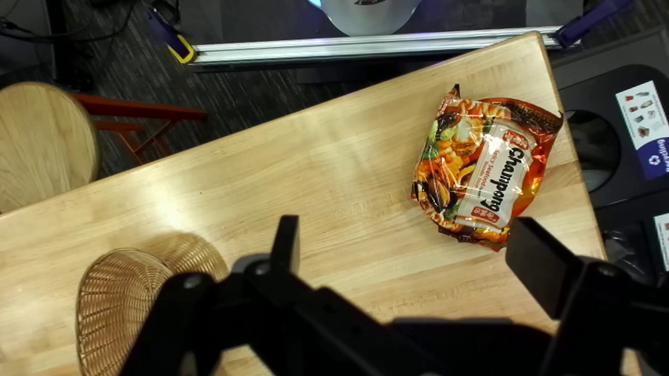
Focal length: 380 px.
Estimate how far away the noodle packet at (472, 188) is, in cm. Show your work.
Physical span ≈ 16.1 cm
Endpoints: (454, 237), (507, 99)
Span in the image = √((507 - 454)² + (237 - 99)²) = 148 px
Depth = focal length × physical span / span in the image = 380 × 16.1 / 148 = 41.3 cm
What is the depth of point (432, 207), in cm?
42.6
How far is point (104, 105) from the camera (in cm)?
96.7
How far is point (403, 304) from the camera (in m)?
0.48
